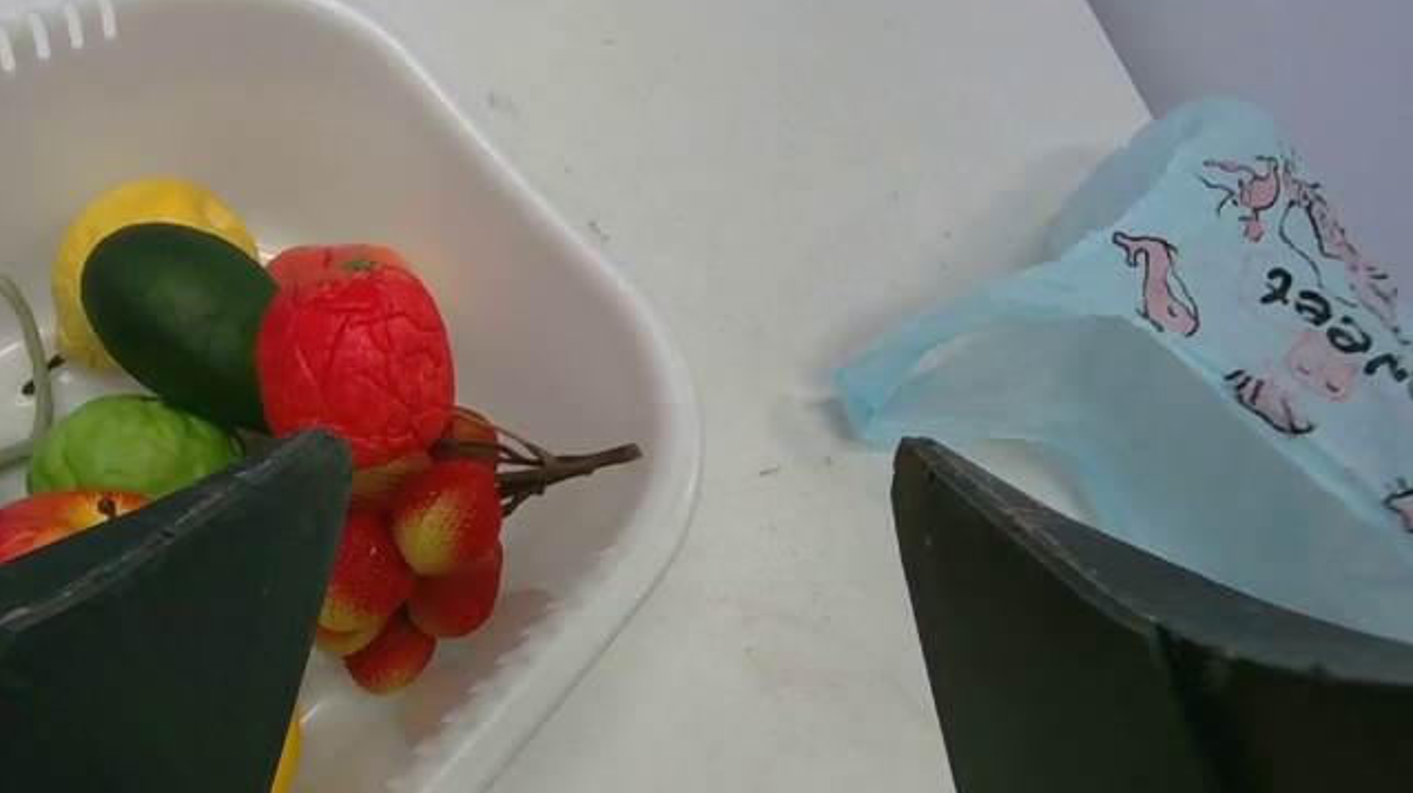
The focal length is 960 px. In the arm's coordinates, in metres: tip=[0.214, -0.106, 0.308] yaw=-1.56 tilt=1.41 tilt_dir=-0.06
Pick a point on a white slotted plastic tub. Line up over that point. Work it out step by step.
White slotted plastic tub: pixel (650, 410)
Where the gripper would land: (341, 709)
Gap right in the picture ≈ 0.077 m
Gap up in the picture ≈ 0.090 m
Picture right, in the arm's axes = (cos(yaw), sin(yaw)) = (cos(-1.56), sin(-1.56)) = (0.011, -1.000)
Picture up, in the arm's axes = (-sin(yaw), cos(yaw)) = (1.000, 0.011)
Move = gap right × picture right + gap up × picture up = 0.077 × (0.011, -1.000) + 0.090 × (1.000, 0.011) = (0.091, -0.076) m
New position = tip + move = (0.214, -0.106) + (0.091, -0.076) = (0.305, -0.182) m
Length of the move = √(0.091² + (-0.076)²) = 0.119 m
Lined up already (within 0.02 m)? 0.119 ≥ 0.02, so no
